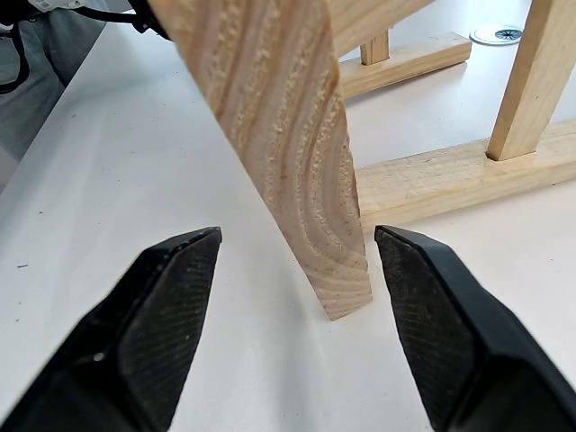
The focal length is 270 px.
Question: What's the difference between how far the surface at x=312, y=336 is and how far the surface at x=205, y=280 is from the camera, in cm?
Answer: 6 cm

Question: does the camera sit more than 4.2 cm from the surface at x=225, y=58
Answer: yes

Question: nearer the camera? the surface at x=178, y=341 or the surface at x=121, y=179
Answer: the surface at x=178, y=341

Question: how far the surface at x=225, y=58 from the surface at x=312, y=336
Give it in cm.
Answer: 13 cm

Question: The surface at x=9, y=258 to the surface at x=205, y=280, how far, in cm?
Answer: 24 cm

Question: What distance separates the surface at x=270, y=416 from the surface at x=178, y=341, in cm?
Answer: 8 cm

Question: The surface at x=270, y=416 vs the surface at x=9, y=258, which is nearer the lens?
Answer: the surface at x=270, y=416

